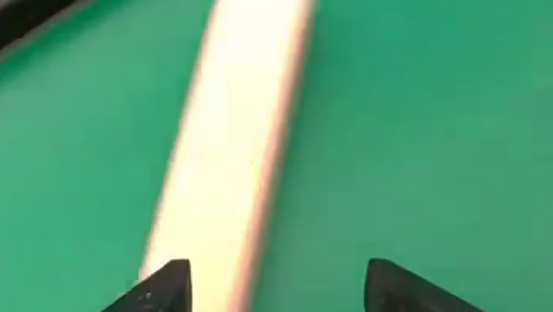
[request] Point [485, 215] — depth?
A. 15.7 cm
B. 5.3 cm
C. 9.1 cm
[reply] A.
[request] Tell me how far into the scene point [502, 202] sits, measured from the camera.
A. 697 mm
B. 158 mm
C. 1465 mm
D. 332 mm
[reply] B.
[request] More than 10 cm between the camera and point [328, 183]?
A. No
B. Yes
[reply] B.
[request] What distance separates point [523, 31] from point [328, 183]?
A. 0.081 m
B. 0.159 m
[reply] A.
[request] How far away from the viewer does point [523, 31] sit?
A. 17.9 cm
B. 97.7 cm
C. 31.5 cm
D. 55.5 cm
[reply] A.
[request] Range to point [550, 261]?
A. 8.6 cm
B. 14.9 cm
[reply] B.
